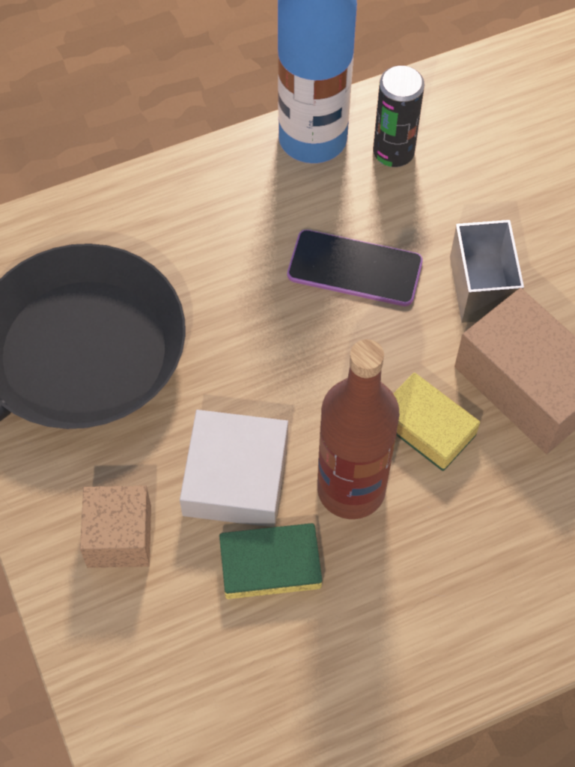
1. Depth to the sponge at x=433, y=422, please. Report lengths in feet. Tell me briefly.
Estimated at 4.7 feet.
2. Distance from camera: which is greater, the box at x=116, y=526 or the bin at x=484, y=267? Tell me briefly.
The farther one is the bin.
3. Of the two, pixel x=465, y=458 and pixel x=265, y=19, which one is farther back? Tell me briefly.
I think pixel x=265, y=19.
4. how far away is the phone at x=355, y=267 from the camera in this shot
Report lengths in feet. Tell me briefly.
About 5.1 feet from the camera.
5. What's the range from the camera to pixel x=189, y=496 (feet)? Tell me briefly.
4.5 feet from the camera.
